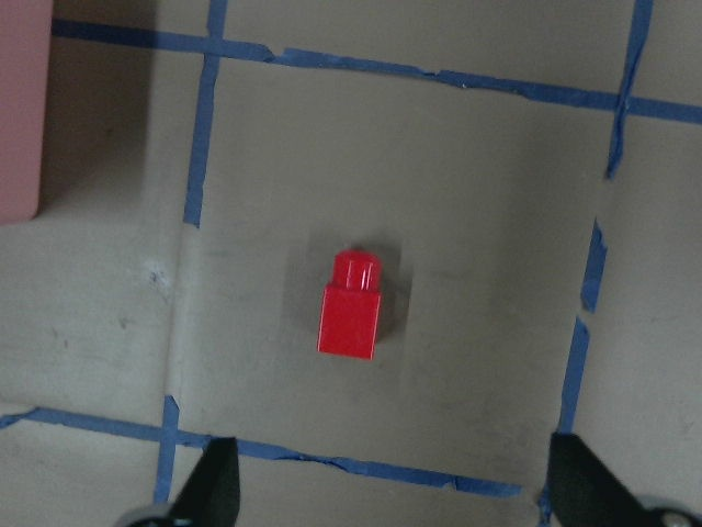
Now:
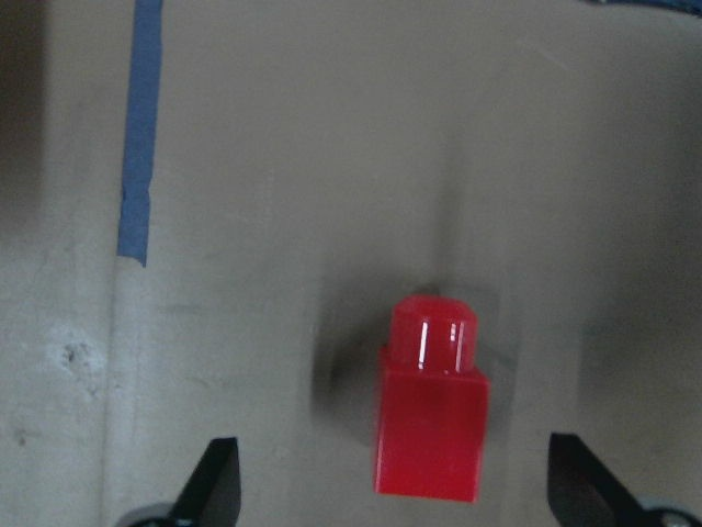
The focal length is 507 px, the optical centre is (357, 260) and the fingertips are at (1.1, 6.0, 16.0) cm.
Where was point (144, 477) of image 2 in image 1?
[192, 349]
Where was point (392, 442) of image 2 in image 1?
[327, 325]
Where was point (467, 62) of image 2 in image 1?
[385, 120]
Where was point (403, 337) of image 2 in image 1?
[338, 271]
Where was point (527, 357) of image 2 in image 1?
[416, 290]
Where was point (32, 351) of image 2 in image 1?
[132, 274]
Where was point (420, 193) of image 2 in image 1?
[356, 193]
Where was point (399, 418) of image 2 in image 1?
[331, 312]
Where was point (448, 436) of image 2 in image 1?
[357, 323]
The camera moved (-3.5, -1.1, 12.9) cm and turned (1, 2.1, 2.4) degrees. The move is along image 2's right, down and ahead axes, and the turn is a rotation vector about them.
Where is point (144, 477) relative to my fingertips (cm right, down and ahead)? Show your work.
Match in image 1: (192, 349)
Lens distortion: small
With the camera's turn undone = (192, 349) rotated by (-1, -2.1, -2.4) degrees = (175, 367)
Shift in y = 367 - 477 = -110 px
Pixels from centre = 367 - 260 = 107 px
Depth = (focal length × move down - pixels from centre × move ahead) / shift = (507 × (-1.1) - 107 × 12.9) / (-110) = (-557.7 - 1380.3) / (-110) = -1938 / (-110) = 17.6 cm
Right of the camera = (x - centre x) × depth / focal length = (144 - 357) × 17.6 / 507 = -7.4 cm
Down from the camera = (y - centre y) × depth / focal length = (477 - 260) × 17.6 / 507 = 7.5 cm
Offset = (right, down, depth) - fingertips = (-7.4, 7.5, 17.6) - (1.1, 6.0, 16.0) = (-8.5, 1.5, 1.6) cm
Between the fingers? no
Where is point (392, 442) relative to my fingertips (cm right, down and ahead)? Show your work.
Match in image 1: (327, 325)
Lens distortion: small
With the camera's turn undone = (327, 325) rotated by (-1, -2.1, -2.4) degrees = (311, 336)
Shift in y = 336 - 442 = -106 px
Pixels from centre = 336 - 260 = 76 px
Depth = (focal length × move down - pixels from centre × move ahead) / shift = (507 × (-1.1) - 76 × 12.9) / (-106) = (-557.7 - 980.4) / (-106) = -1538.1 / (-106) = 14.5 cm
Right of the camera = (x - centre x) × depth / focal length = (392 - 357) × 14.5 / 507 = 1.0 cm
Down from the camera = (y - centre y) × depth / focal length = (442 - 260) × 14.5 / 507 = 5.2 cm
Offset = (right, down, depth) - fingertips = (1.0, 5.2, 14.5) - (1.1, 6.0, 16.0) = (-0.1, -0.8, -1.5) cm
Between the fingers? yes
